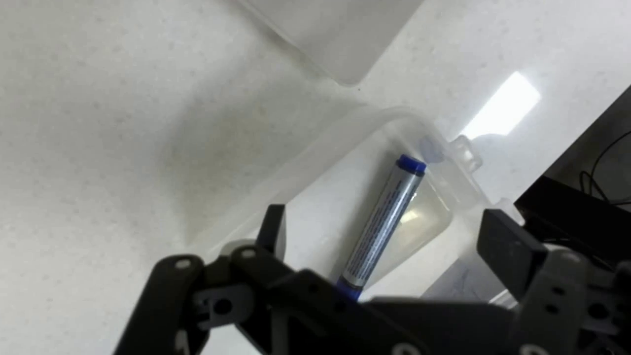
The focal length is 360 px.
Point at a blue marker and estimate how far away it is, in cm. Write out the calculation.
Pixel: (382, 226)
Edge pixels: (369, 220), (393, 232)
Apparent span = √((393 - 369)² + (232 - 220)²) = 27 px
Physical span ≈ 1.7 cm
Distance from the camera = focal length · physical span / apparent span = 360 · 1.7 / 27 = 22.7 cm
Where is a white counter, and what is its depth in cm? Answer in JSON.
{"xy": [74, 148], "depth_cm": 21.8}
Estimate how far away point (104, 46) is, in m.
0.203
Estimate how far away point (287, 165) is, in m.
0.230
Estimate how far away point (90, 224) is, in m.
0.234
